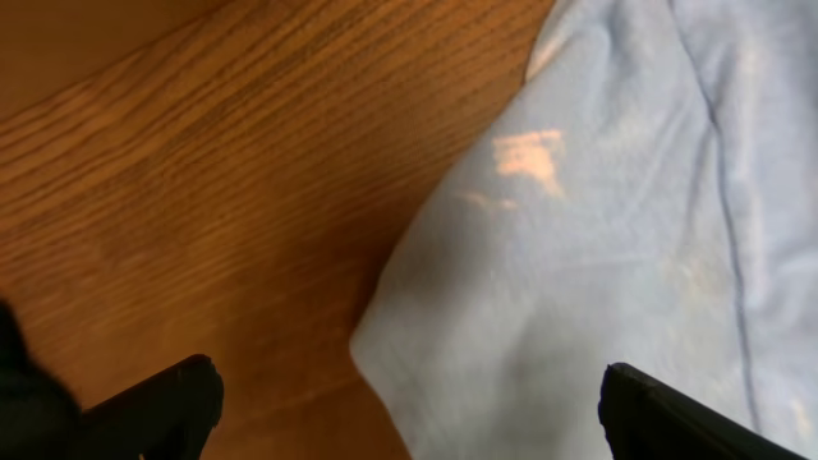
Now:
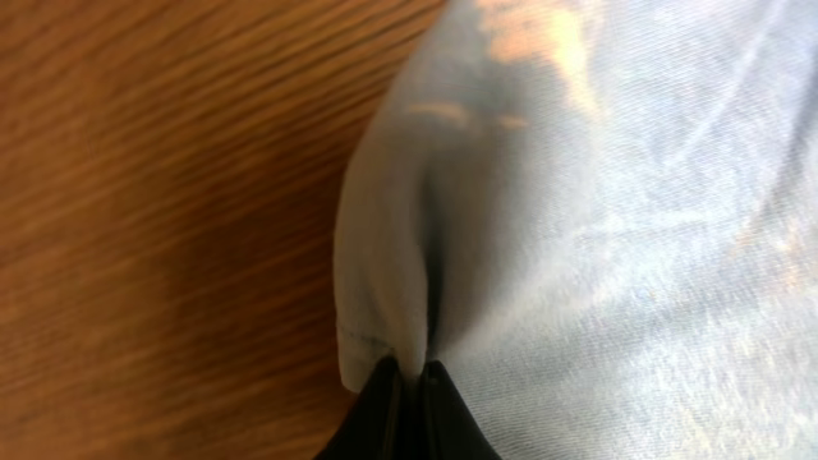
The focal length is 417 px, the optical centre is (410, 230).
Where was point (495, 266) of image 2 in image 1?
[514, 287]
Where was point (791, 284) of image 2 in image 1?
[694, 296]
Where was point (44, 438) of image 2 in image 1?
hidden
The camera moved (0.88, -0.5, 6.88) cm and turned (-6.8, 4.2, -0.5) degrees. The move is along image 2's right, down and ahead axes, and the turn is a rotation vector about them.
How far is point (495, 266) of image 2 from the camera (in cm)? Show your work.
Match in image 1: (514, 287)
Lens distortion: small
Without the rotation = (514, 287) rotated by (6.8, -4.2, 0.5) degrees = (481, 237)
Disparity in y = 237 − 266 = -29 px
Pixels from centre = 237 − 230 = 7 px
Depth = (focal length × move down − pixels from centre × move ahead) / disparity = (417 × (-0.5) − 7 × 6.88) / (-29) = (-208.5 − 48.16) / (-29) = -256.66 / (-29) = 8.9 cm
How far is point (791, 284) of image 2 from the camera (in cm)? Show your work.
Match in image 1: (694, 296)
Lens distortion: small
Without the rotation = (694, 296) rotated by (6.8, -4.2, 0.5) degrees = (648, 246)
Disparity in x = 648 − 791 = -143 px
Pixels from centre = 648 − 410 = 238 px
Depth = (focal length × move right − pixels from centre × move ahead) / disparity = (417 × 0.88 − 238 × 6.88) / (-143) = (366.96 − 1637.44) / (-143) = -1270.48 / (-143) = 8.9 cm
